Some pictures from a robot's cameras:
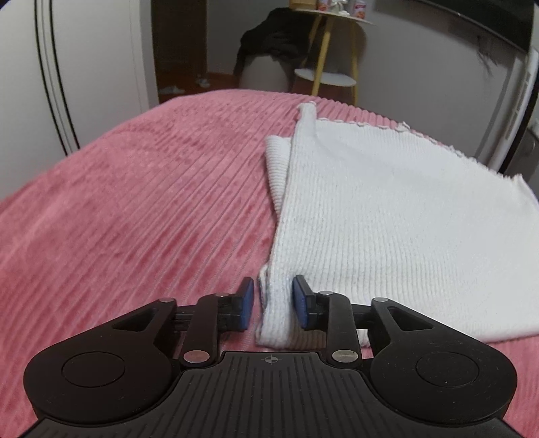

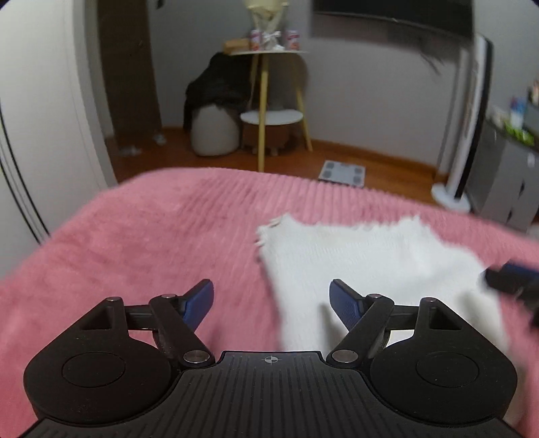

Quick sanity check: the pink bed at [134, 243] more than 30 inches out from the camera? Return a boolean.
False
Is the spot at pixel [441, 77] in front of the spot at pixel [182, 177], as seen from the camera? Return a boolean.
False
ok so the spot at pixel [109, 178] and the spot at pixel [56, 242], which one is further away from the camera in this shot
The spot at pixel [109, 178].
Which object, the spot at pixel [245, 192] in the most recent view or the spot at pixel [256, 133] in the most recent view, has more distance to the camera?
The spot at pixel [256, 133] in the most recent view.
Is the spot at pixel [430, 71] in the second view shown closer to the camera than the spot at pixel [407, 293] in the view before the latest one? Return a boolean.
False
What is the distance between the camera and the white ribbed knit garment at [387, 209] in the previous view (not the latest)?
7.5 inches.
